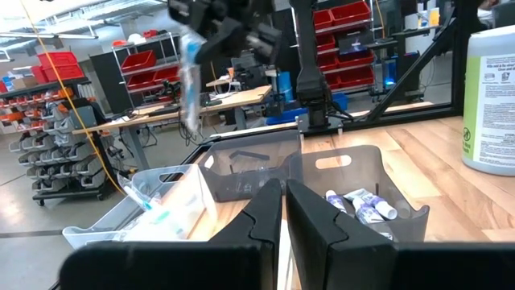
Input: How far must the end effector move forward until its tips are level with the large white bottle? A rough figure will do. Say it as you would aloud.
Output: Two hundred eighty-five millimetres
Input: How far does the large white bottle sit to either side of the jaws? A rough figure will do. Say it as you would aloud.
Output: Right by three hundred twenty-seven millimetres
